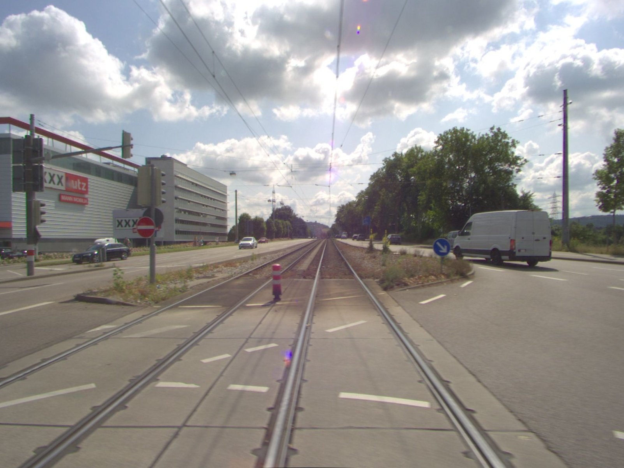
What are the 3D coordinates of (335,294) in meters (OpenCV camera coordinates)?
(0.60, 1.47, 9.72)

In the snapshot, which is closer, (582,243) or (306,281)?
(306,281)

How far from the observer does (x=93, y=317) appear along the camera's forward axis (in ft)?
23.3

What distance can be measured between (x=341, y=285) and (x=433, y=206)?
159 ft

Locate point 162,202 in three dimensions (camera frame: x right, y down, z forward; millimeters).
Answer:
(-4555, -909, 11576)

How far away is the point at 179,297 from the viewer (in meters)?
9.31

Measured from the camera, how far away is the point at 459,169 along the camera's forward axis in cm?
4550

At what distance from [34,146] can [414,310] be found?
18660mm

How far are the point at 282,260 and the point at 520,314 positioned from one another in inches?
774

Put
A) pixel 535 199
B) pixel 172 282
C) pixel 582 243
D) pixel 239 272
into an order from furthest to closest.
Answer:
pixel 535 199 → pixel 582 243 → pixel 239 272 → pixel 172 282

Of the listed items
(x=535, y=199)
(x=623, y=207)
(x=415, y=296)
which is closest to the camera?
(x=415, y=296)

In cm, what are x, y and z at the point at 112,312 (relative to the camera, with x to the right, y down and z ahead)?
(-399, 150, 755)

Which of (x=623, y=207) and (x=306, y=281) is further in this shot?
(x=623, y=207)

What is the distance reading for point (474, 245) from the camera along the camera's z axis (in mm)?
20306

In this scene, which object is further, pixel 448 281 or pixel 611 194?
pixel 611 194

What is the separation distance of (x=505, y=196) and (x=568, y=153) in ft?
38.6

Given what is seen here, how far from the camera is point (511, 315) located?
23.5 feet

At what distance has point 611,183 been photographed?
89.0 feet

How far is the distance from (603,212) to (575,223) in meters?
9.55

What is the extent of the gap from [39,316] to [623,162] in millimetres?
32949

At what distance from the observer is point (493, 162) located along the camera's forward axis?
46053mm

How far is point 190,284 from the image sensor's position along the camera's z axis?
11342 millimetres

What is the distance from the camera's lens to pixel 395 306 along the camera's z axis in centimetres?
810
